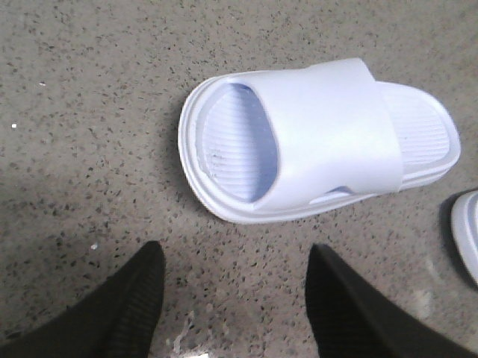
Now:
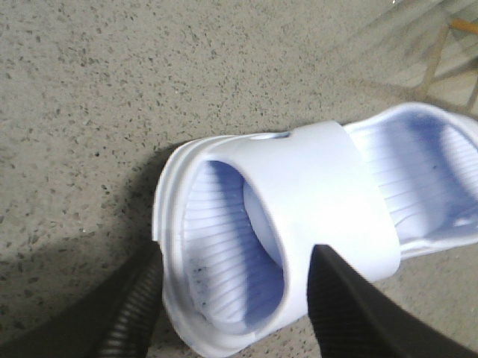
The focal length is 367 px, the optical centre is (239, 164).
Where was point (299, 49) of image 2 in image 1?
out of view
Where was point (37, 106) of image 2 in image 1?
[133, 14]
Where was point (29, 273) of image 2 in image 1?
[119, 105]
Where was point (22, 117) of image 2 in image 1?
[123, 19]
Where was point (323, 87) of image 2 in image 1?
[382, 30]
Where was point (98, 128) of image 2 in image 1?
[171, 33]
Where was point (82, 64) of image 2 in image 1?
out of view
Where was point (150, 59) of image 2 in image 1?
out of view
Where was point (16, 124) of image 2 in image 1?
[119, 22]
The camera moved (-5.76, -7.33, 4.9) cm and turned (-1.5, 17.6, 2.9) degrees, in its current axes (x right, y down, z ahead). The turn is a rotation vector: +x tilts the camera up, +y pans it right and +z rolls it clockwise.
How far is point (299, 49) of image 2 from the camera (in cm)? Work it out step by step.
In image 1: out of view, so can't triangulate
Estimated depth ≈ 32.2 cm
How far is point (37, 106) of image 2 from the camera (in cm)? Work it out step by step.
In image 1: (133, 14)
Lens distortion: small
Without the rotation = (133, 14) rotated by (1.5, -17.6, -2.9) degrees = (-18, -13)
Disparity in y = -13 - 106 = -119 px
Pixels from centre = -13 - 164 = -177 px
Depth = (focal length × move down - pixels from centre × move ahead) / disparity = (367 × (-7.33) - (-177) × 4.9) / (-119) = (-2690.11 - (-867.3)) / (-119) = -1822.81 / (-119) = 15.3 cm
